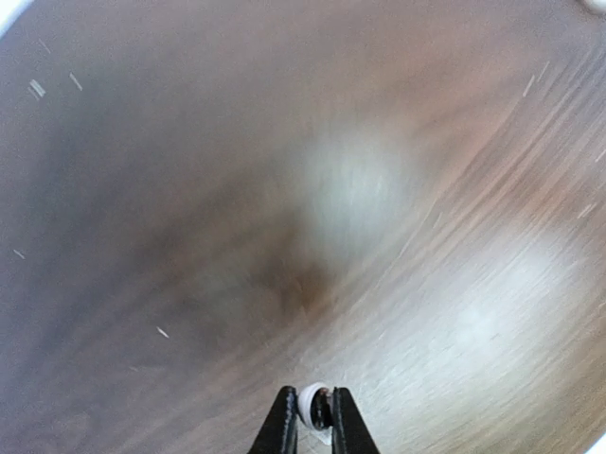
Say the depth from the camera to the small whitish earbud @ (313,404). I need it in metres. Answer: 0.080
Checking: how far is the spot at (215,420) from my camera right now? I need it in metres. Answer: 0.170
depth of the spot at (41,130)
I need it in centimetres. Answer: 18.3
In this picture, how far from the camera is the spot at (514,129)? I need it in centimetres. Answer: 16.0
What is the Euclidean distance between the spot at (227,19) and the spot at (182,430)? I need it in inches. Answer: 10.8
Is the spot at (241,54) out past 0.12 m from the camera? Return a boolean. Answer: True
